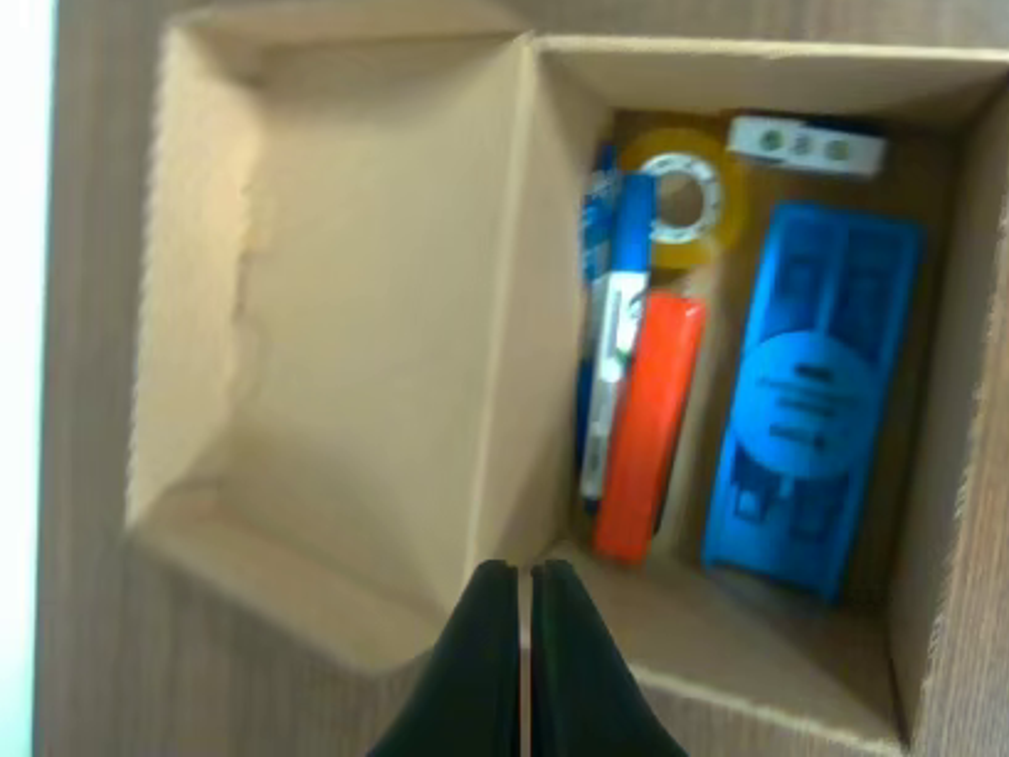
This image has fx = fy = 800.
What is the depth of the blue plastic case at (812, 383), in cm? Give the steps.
True size ≈ 14.1 cm
Edge pixels: (769, 573), (851, 213)
Size in the image = sqrt((851 - 769)^2 + (573 - 213)^2) = 369 px
Depth = focal length * true size / size in the image = 800 * 14.1 / 369 = 30.6 cm
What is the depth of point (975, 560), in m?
0.301
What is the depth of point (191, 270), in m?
0.310
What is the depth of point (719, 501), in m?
0.309
